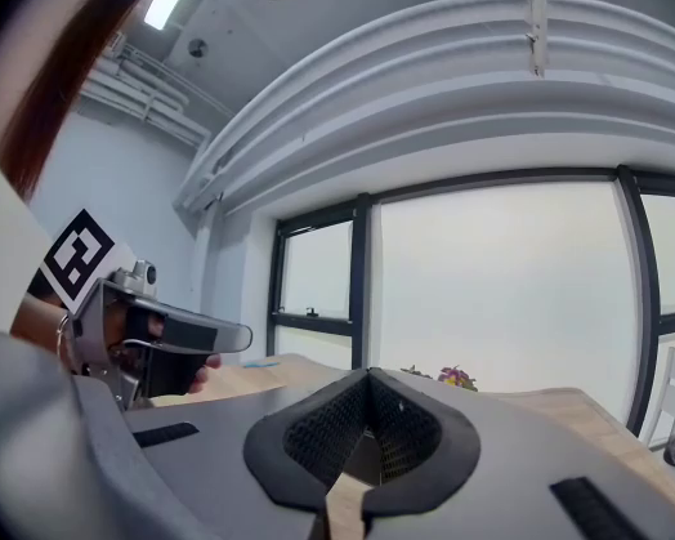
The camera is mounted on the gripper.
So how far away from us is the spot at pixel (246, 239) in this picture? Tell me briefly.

That's 1.63 m.

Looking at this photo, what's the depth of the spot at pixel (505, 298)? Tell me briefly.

About 0.75 m from the camera.

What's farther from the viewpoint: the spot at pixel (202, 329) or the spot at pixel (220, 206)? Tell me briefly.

The spot at pixel (220, 206) is the more distant one.

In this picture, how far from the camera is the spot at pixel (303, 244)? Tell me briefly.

Looks like 1.65 m.

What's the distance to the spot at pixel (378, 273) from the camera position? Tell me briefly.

1.21 m.

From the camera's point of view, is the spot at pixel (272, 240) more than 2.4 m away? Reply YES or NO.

NO.

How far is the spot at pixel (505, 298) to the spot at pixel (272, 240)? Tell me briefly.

I'd say 1.83 m.

